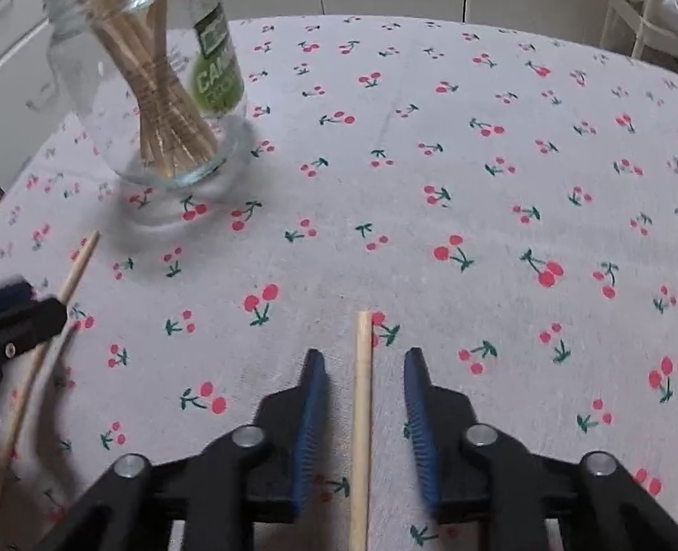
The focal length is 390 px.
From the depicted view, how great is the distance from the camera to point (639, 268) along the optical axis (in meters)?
0.135

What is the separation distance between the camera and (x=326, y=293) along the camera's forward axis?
15.1 cm

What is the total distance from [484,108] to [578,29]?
86.6 cm

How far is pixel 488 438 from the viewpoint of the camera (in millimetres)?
73

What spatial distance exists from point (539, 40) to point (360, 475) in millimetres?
302

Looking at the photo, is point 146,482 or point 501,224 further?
point 501,224

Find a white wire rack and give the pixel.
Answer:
(642,27)

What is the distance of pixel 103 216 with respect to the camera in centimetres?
19.0

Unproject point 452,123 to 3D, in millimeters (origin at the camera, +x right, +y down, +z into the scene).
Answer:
(59, -81, 192)

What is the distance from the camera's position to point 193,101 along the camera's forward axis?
5.96 inches

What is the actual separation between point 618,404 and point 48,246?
0.953 ft

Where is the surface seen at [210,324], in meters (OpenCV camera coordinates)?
(-0.051, 0.019, 0.150)

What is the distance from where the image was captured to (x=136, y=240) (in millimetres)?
178

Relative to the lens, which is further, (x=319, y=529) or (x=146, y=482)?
(x=319, y=529)

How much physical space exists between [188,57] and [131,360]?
0.127 metres

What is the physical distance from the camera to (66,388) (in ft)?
0.467

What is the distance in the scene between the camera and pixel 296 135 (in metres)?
0.200

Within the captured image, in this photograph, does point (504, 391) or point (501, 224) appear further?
point (501, 224)
